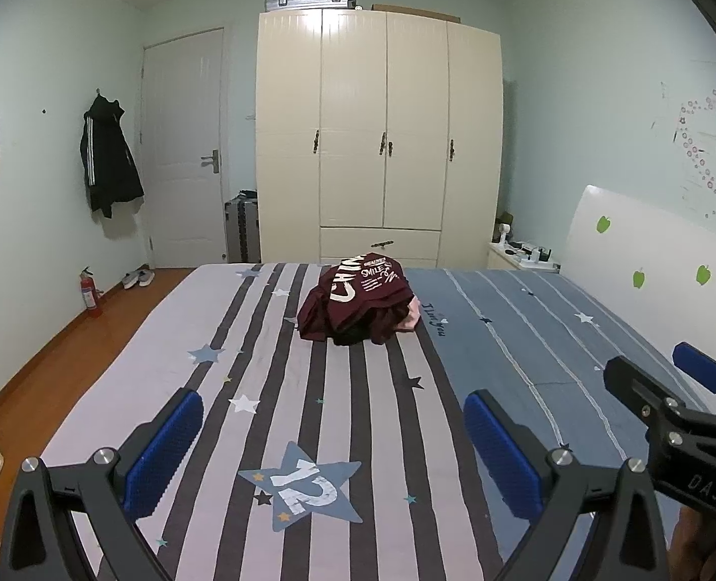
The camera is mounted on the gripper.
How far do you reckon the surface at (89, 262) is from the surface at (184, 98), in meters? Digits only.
1.511
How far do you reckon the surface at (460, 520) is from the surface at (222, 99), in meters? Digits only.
2.753
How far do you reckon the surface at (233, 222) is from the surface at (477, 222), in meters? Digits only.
1.679
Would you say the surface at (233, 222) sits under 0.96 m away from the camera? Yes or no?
no
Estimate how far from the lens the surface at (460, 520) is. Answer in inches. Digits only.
15.4
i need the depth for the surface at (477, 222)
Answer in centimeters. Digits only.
200.0
